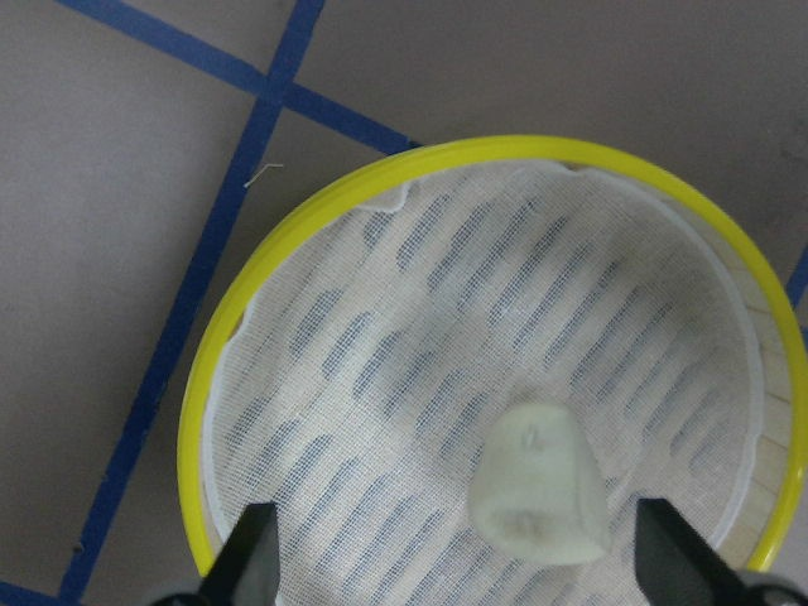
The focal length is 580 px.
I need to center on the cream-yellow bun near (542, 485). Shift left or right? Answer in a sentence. Relative to the end effector, the cream-yellow bun near (542, 485) falls on the right.
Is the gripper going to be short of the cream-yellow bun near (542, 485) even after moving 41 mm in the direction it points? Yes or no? yes
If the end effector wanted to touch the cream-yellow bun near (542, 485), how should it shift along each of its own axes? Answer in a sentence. The fingertips will meet the cream-yellow bun near (542, 485) after a gripper-frame move of 43 mm to the right, 26 mm down and 79 mm forward.
